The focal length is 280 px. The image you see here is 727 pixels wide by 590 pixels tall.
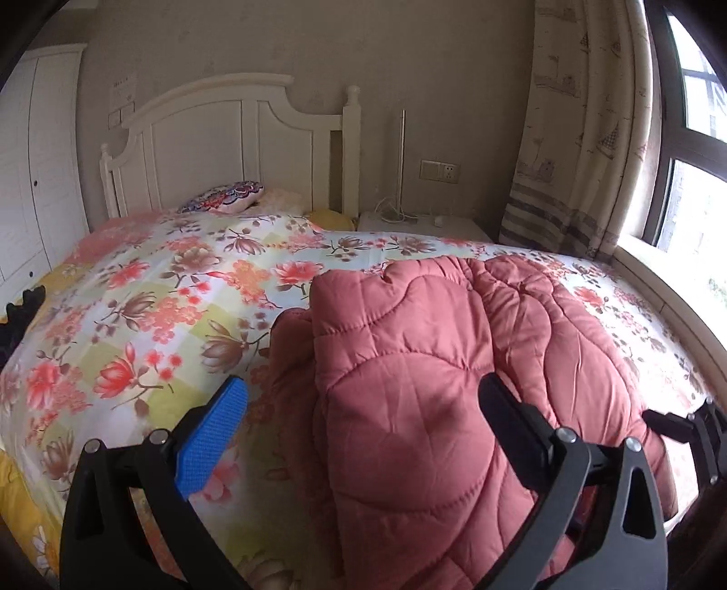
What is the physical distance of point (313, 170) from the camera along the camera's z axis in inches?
42.73

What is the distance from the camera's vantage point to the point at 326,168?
1079 mm

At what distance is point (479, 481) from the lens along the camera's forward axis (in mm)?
97

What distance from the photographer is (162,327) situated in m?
0.249

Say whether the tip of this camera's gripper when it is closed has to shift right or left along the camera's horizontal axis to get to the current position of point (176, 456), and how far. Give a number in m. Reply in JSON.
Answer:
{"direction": "left", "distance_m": 0.053}

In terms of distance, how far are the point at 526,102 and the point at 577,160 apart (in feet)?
1.672

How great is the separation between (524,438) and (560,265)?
58.7 cm

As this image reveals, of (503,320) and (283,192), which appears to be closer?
(503,320)

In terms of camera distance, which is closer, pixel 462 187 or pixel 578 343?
pixel 578 343

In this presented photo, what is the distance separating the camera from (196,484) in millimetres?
59

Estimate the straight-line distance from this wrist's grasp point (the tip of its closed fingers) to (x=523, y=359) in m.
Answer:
0.102

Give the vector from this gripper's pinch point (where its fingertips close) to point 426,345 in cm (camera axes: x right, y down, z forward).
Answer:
(3.6, -0.9, 1.9)

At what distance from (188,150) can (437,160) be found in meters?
1.156

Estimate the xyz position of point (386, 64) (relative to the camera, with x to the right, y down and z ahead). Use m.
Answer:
(0.099, -0.957, 0.845)

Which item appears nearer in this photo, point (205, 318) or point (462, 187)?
point (205, 318)

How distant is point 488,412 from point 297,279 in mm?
347

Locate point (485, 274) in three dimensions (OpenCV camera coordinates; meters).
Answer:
(0.102, -0.020, 0.217)

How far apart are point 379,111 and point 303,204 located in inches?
20.04

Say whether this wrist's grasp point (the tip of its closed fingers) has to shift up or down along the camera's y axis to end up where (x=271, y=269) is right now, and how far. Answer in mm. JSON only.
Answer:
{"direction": "up", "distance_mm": 79}

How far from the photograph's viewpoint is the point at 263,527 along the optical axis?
13.4 cm

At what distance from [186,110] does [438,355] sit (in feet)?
4.769

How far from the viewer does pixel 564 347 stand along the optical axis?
0.489 ft

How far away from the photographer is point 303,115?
950 mm

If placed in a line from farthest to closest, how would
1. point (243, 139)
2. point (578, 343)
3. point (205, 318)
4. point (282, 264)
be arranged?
point (243, 139)
point (282, 264)
point (205, 318)
point (578, 343)

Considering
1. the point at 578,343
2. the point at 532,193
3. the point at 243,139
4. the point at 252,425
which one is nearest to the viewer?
the point at 578,343

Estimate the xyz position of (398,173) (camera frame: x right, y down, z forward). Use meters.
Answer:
(0.148, -0.516, 1.064)

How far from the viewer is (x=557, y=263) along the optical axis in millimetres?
503
